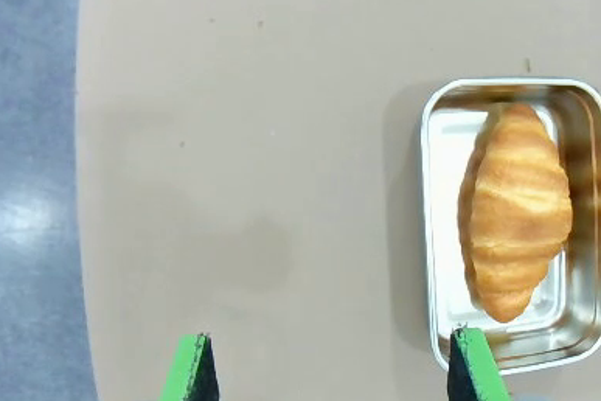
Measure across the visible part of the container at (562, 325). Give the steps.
True size ≈ 19.8 cm
Opposite edges: (512, 77), (524, 369)
Size in pixels = sqrt((524 - 512)^2 + (369 - 77)^2) = 292 px
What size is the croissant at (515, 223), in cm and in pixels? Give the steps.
True size ≈ 13.3 cm
Opposite edges: (500, 112), (527, 305)
Size in pixels = sqrt((527 - 500)^2 + (305 - 112)^2) = 195 px
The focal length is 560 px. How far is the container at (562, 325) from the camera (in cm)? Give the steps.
Depth = focal length * true size / size in pixels = 560 * 19.8 / 292 = 38.0 cm
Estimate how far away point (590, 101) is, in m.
0.359
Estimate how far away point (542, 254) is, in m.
0.355
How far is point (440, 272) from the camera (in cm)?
38.7
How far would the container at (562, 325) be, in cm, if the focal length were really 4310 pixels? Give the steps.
Depth = focal length * true size / size in pixels = 4310 * 19.8 / 292 = 292.3 cm
